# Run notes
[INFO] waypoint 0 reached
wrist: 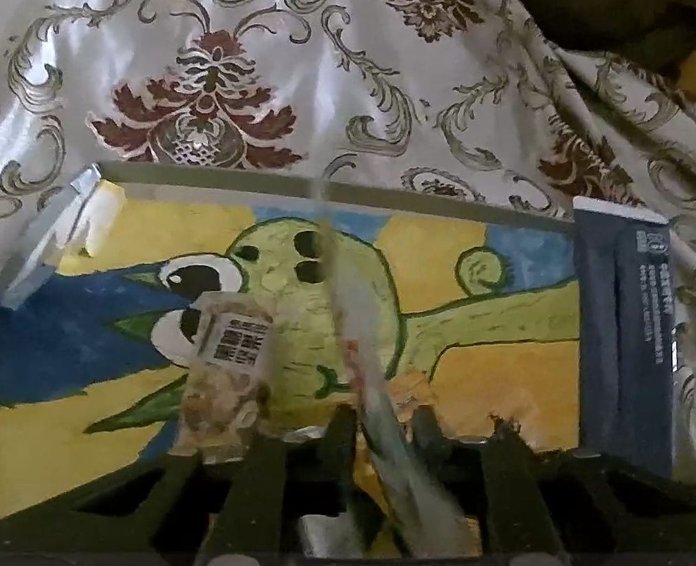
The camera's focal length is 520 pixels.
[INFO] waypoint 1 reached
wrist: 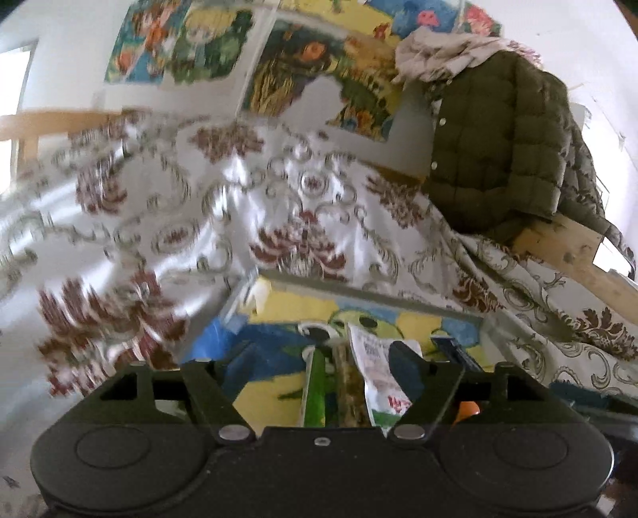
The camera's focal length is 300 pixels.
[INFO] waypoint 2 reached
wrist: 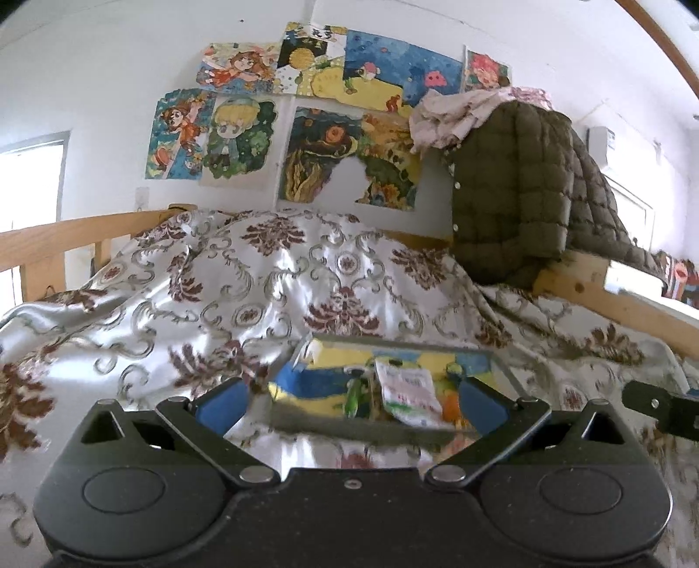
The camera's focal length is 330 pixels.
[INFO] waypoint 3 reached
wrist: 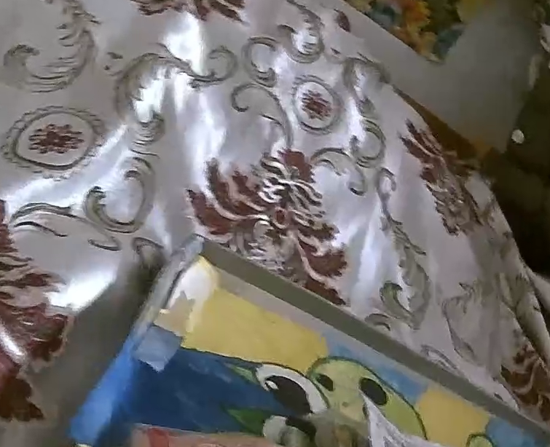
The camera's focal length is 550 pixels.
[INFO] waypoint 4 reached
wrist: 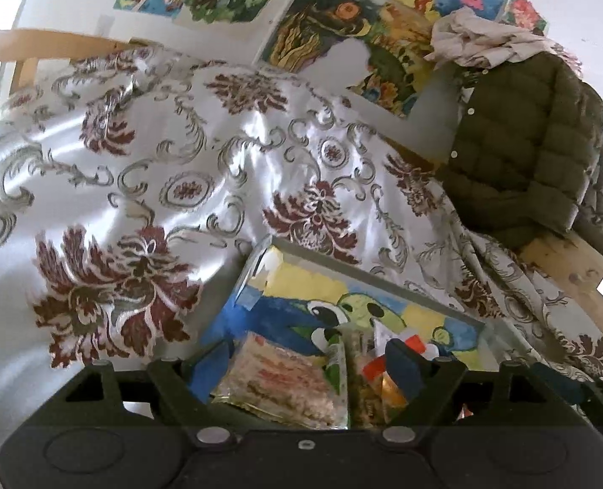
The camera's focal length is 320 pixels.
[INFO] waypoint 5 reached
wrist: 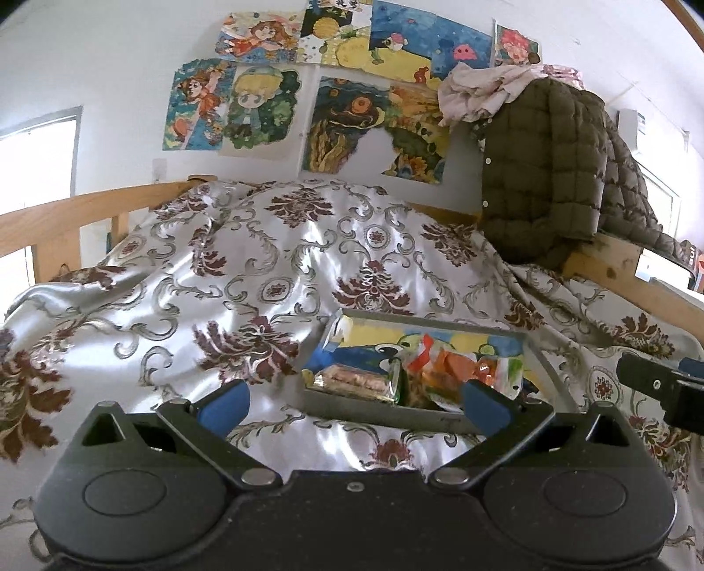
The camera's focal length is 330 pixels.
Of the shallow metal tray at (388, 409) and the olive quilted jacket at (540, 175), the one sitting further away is the olive quilted jacket.
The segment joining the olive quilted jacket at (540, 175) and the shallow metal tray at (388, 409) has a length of 79.6 centimetres.
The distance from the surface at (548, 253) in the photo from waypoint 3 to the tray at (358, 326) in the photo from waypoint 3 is 49.1 centimetres.
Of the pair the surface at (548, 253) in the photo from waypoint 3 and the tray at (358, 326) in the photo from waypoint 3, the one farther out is the surface at (548, 253) in the photo from waypoint 3.
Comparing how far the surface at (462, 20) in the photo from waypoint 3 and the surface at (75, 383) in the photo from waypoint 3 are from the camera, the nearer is the surface at (75, 383) in the photo from waypoint 3.
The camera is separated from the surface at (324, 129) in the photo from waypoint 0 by 41.2 centimetres.
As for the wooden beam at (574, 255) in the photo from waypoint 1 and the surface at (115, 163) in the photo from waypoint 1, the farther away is the wooden beam at (574, 255) in the photo from waypoint 1.
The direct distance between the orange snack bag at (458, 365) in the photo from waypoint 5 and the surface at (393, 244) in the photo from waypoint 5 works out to 43.9 centimetres.
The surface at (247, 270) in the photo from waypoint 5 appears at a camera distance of 59.6 centimetres.
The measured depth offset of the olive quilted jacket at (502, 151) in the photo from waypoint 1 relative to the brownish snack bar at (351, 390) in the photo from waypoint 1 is 39.7 centimetres.
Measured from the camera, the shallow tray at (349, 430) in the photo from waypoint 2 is 34.7 centimetres away.
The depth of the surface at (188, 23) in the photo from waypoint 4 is 75.2 centimetres.
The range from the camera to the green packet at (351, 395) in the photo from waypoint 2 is 45.0 centimetres.
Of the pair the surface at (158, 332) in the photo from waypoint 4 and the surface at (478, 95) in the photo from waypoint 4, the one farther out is the surface at (478, 95) in the photo from waypoint 4.
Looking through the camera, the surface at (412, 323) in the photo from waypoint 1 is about 39.4 centimetres away.
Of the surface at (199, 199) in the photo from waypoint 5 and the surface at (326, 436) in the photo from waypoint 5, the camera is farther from the surface at (199, 199) in the photo from waypoint 5.
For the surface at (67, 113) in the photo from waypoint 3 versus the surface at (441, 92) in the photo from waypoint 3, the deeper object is the surface at (441, 92) in the photo from waypoint 3.
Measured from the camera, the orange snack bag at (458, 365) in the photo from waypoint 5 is 35.7 centimetres away.
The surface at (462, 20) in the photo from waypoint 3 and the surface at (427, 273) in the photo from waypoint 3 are 68.5 centimetres apart.
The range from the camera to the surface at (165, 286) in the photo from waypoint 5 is 39.6 centimetres.
